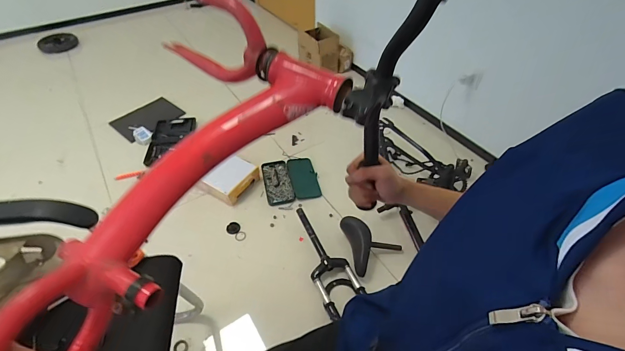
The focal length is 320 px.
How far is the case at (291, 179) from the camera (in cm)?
149.1
